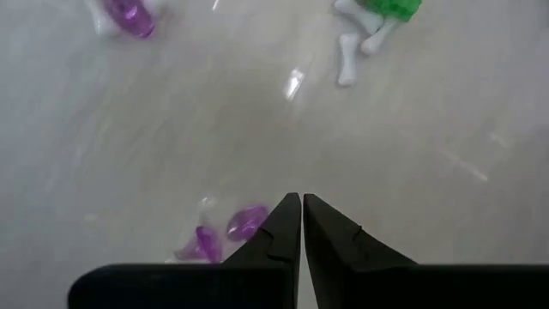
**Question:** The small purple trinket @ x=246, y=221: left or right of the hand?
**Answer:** left

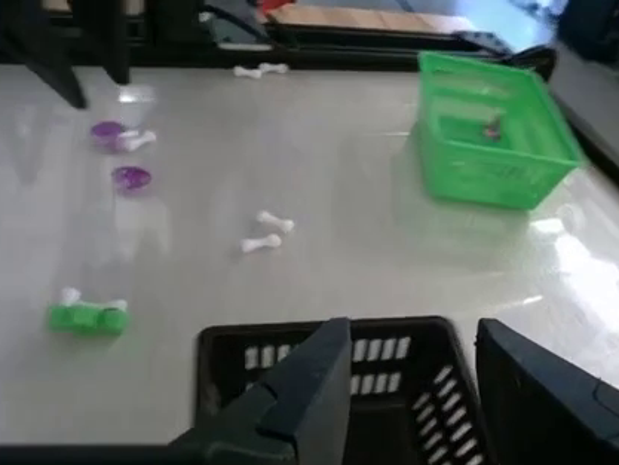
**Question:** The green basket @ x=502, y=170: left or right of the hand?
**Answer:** right

